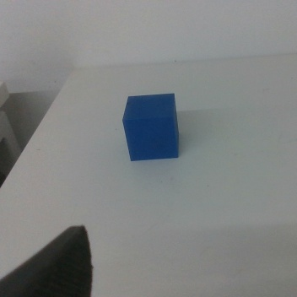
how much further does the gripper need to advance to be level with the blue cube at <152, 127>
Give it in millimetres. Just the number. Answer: 256
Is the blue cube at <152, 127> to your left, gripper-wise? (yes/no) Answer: yes
